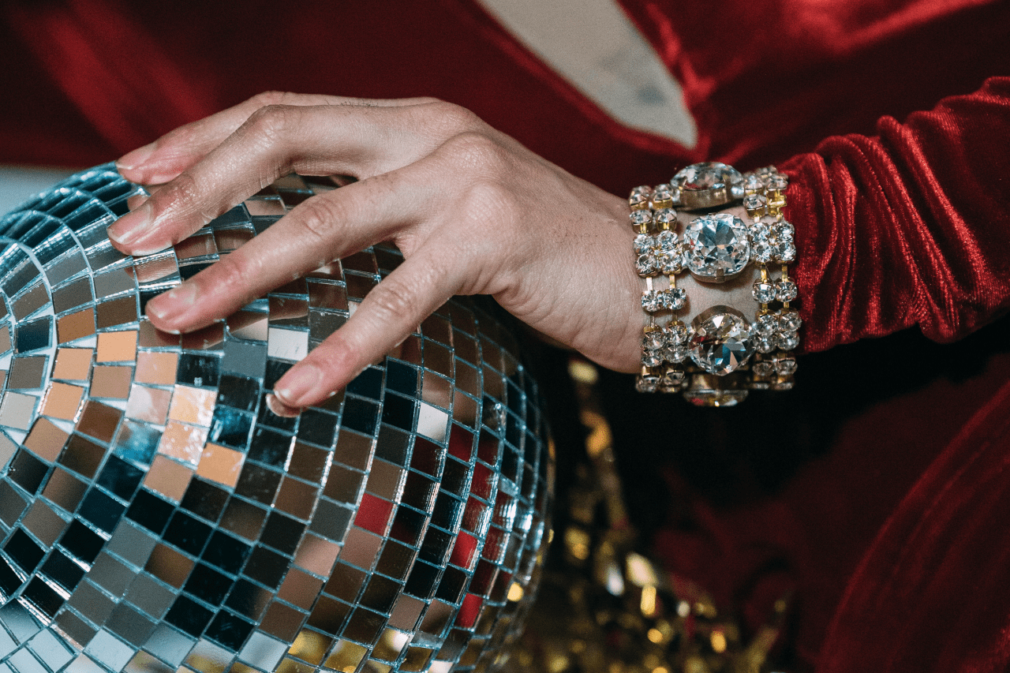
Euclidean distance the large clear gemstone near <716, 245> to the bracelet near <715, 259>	3 millimetres
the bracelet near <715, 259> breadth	39 millimetres
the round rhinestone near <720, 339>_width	18 millimetres
